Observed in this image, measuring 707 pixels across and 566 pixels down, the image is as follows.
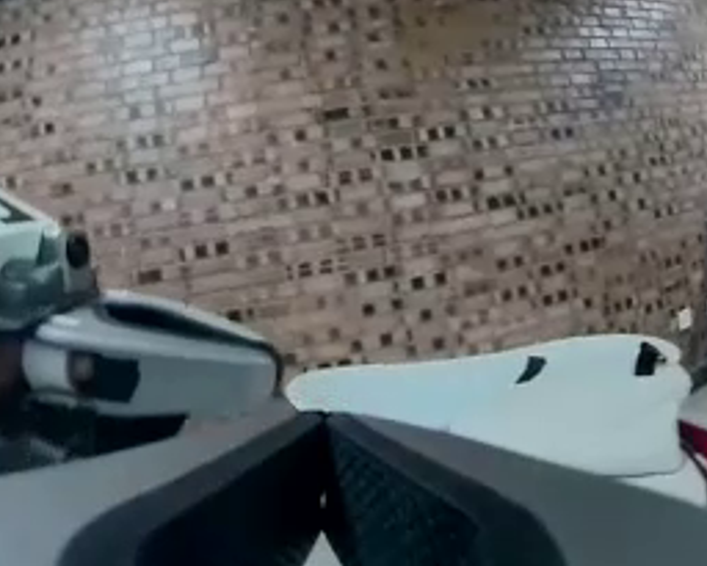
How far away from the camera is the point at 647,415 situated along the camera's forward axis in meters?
0.395

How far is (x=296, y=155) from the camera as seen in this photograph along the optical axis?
139.8cm

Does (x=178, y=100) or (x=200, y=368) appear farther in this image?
(x=178, y=100)

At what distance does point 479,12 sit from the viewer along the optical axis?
4.901 feet

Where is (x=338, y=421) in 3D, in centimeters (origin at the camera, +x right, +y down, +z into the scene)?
(-0.4, 3.8, 11.3)

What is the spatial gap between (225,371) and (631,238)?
1999 mm

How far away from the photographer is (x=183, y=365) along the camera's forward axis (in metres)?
0.171

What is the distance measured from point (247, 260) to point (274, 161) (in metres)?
0.359

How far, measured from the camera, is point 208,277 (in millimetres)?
1371

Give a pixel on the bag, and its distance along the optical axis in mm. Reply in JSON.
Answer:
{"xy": [515, 407], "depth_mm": 510}

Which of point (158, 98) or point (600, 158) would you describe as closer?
point (158, 98)

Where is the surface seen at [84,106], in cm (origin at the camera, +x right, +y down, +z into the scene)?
(-98.1, -61.4, 124.9)

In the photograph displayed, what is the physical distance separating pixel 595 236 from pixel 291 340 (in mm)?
1309

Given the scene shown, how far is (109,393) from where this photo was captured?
6.40 inches

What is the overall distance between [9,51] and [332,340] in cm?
169.2

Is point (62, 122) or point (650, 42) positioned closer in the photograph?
point (62, 122)

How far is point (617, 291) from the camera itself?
1.688 m

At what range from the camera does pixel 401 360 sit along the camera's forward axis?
151.4cm
